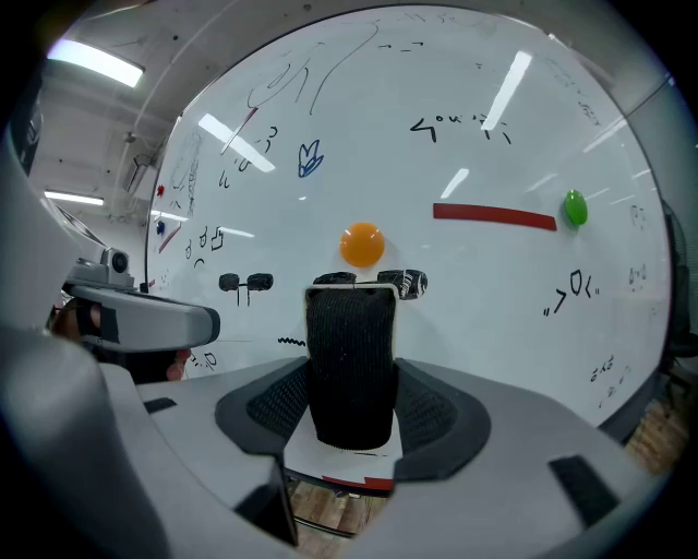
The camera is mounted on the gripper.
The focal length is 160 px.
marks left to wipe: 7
Q1. Need depth of the red strip at (494, 217) from the camera. Measure in cm.
A1. Looks like 8.8 centimetres.

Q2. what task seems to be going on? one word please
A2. erasing

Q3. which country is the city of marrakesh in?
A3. marrakesh is in morocco.

Q4. Report the depth value at pixel (359, 152). Measure in cm.
A4. Maybe 11.1 centimetres.

Q5. From where the camera is, is pixel (323, 209) the more distant one compared to the eraser at (350, 359)? Yes or no?
A5. yes

Q6. Compute the depth of the orange magnet at (361, 242) in camera coordinates. Measure in cm.
A6. The orange magnet at (361, 242) sits about 10.3 centimetres away.

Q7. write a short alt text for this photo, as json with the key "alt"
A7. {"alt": "a gripper holding a black eraser in front of a whiteboard with doodles and magnets"}

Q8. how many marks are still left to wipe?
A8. 7 marks

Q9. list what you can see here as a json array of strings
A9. ["whiteboard", "black eraser", "gripper", "orange round magnet", "green round magnet", "red strips", "marker doodles", "ceiling lights", "wooden floor"]

